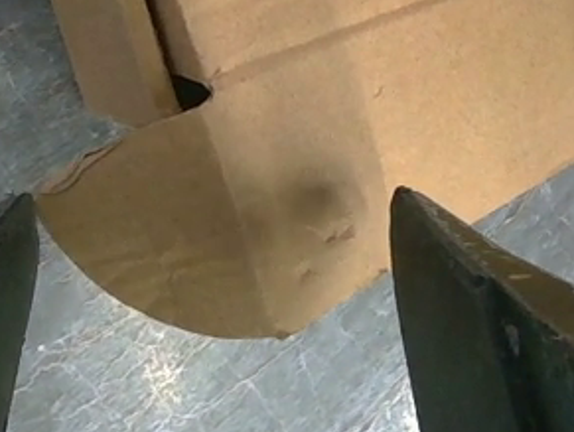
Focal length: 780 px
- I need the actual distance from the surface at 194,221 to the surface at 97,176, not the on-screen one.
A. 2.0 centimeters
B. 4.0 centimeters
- A
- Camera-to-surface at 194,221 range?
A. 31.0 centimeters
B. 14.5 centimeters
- B
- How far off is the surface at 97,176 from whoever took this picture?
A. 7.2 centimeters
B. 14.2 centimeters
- B
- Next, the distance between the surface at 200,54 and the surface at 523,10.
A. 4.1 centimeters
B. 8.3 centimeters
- B
